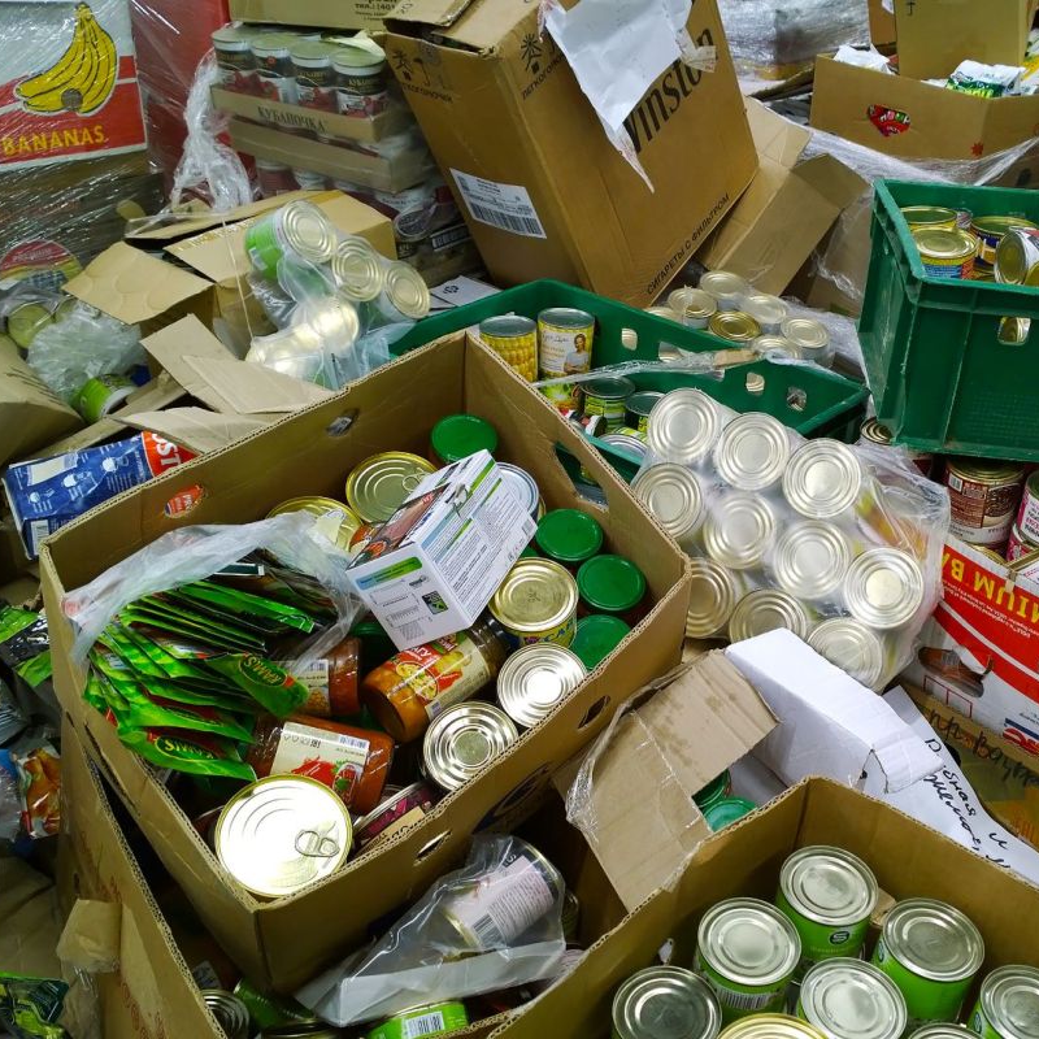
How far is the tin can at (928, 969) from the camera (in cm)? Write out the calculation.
Opposite edges: (928, 898), (928, 1023)
Real size ≈ 12.5 cm
Size in pixels = 1023 - 898 = 125 px
Focal length ≈ 1160 px
Depth = focal length · real size / size in pixels = 1160 · 12.5 / 125 = 116.0 cm
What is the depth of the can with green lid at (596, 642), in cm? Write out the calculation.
Opposite edges: (582, 663), (625, 621)
Real size ≈ 8.4 cm
Size in pixels = √((625 - 582)² + (663 - 621)²) = 60 px
Depth = focal length · real size / size in pixels = 1160 · 8.4 / 60 = 162.4 cm
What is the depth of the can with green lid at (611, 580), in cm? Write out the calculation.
Opposite edges: (577, 583), (647, 584)
Real size ≈ 10.1 cm
Size in pixels = √((647 - 577)² + (584 - 583)²) = 70 px
Depth = focal length · real size / size in pixels = 1160 · 10.1 / 70 = 167.4 cm
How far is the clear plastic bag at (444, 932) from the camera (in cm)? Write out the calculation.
Opposite edges: (335, 1026), (540, 851)
Real size ≈ 30.6 cm
Size in pixels = √((540 - 335)² + (1026 - 851)²) = 270 px
Depth = focal length · real size / size in pixels = 1160 · 30.6 / 270 = 131.5 cm
